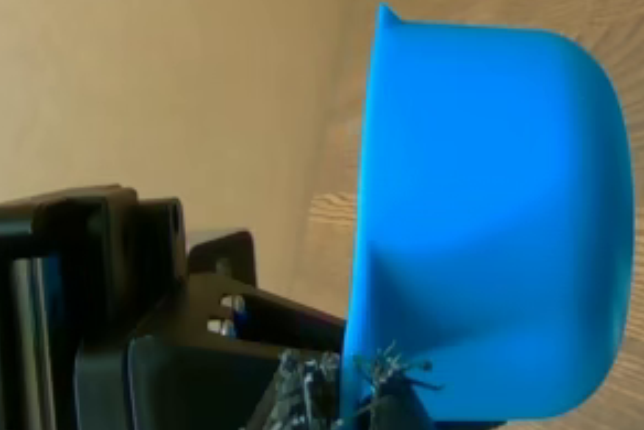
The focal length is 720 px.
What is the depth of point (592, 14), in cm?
49.4
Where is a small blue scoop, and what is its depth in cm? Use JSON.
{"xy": [495, 212], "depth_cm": 11.4}
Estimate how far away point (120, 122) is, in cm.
86.0
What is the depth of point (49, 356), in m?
0.127
